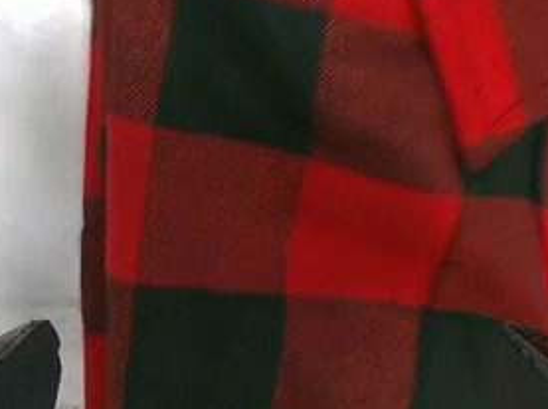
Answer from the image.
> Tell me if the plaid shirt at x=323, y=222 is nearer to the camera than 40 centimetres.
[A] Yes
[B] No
[A] Yes
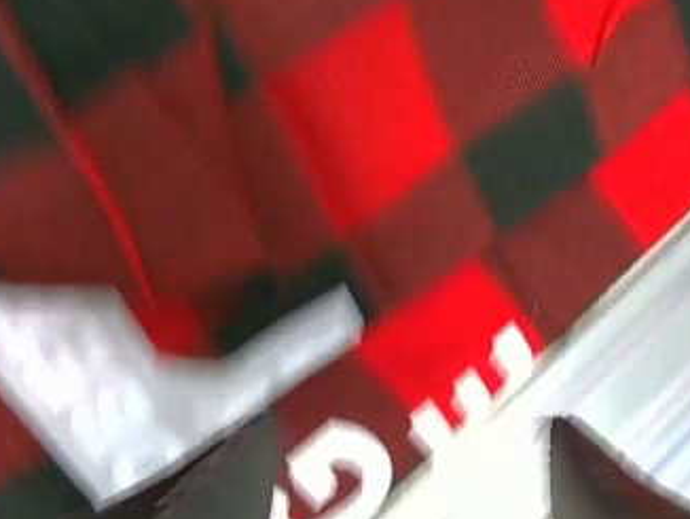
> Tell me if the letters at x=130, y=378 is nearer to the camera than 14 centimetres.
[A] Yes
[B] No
[B] No
